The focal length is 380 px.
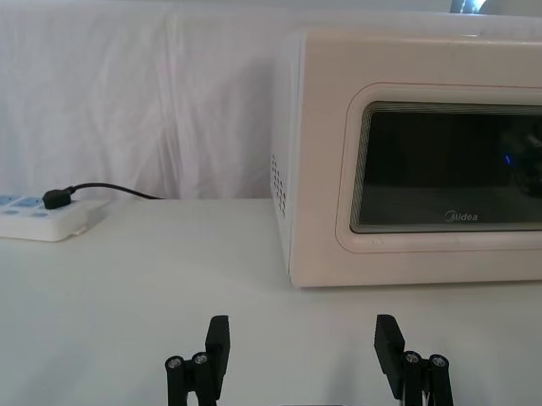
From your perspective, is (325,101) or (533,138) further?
(533,138)

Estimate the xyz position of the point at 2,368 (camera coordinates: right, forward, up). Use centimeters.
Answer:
(-20.7, 29.5, -12.8)

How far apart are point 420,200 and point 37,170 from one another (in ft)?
2.05

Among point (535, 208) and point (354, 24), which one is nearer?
point (535, 208)

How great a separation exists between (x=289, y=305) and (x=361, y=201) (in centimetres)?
12.5

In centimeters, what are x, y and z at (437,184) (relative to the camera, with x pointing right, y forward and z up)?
(15.9, 35.5, 1.8)

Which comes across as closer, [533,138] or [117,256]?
[533,138]

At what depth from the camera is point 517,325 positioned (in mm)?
349

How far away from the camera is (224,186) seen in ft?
2.27

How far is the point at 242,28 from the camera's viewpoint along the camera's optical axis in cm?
59.7

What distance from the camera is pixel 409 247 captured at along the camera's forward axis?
37.3 centimetres

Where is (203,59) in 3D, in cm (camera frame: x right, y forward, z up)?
(-10.9, 60.9, 23.4)

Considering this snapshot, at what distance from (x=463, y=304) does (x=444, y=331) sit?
56 millimetres

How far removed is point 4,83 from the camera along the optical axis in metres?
0.60

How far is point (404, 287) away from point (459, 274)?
0.06 m

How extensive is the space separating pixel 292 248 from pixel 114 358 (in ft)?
0.59

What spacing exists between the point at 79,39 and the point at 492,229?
0.63 metres

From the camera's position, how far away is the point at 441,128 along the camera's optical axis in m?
0.33

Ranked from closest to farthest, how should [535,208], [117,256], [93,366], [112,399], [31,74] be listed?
[112,399] < [93,366] < [535,208] < [117,256] < [31,74]

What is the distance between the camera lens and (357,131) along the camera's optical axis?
31.9cm

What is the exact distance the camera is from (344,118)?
31.2 cm

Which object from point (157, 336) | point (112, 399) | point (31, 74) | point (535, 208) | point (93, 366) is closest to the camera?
point (112, 399)

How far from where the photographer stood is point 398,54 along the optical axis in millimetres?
293
